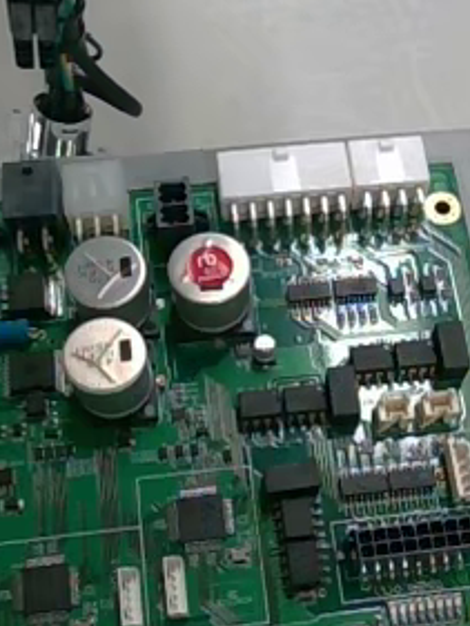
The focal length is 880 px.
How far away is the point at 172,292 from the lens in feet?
0.685

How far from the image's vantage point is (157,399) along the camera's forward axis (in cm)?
19.5

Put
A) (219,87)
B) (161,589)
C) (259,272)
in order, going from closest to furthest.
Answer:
(161,589), (259,272), (219,87)

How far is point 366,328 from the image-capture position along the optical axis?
204mm

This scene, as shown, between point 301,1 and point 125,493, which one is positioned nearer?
point 125,493

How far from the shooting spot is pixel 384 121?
0.431 meters

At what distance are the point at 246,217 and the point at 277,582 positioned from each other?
0.088m

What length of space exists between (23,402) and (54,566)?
38mm

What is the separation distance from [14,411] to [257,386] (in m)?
0.054

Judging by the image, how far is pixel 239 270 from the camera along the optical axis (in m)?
0.194

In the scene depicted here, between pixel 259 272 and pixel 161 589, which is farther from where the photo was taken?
pixel 259 272

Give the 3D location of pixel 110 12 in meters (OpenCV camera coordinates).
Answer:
(-0.060, -0.144, 0.462)

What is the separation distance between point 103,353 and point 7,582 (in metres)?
0.051

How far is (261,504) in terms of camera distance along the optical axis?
185mm

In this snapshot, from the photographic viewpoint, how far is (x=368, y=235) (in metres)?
0.217

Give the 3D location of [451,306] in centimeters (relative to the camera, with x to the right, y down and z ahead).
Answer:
(5.1, -0.1, 20.7)

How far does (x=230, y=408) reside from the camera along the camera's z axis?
7.72 inches

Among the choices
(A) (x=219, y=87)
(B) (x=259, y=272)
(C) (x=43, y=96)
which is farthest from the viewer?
(A) (x=219, y=87)

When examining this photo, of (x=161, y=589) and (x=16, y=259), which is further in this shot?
(x=16, y=259)

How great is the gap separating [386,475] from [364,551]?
0.064 feet

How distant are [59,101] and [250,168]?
0.505ft

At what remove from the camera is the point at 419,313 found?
0.206 m

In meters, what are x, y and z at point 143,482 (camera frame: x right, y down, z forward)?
(-0.020, 0.037, 0.188)
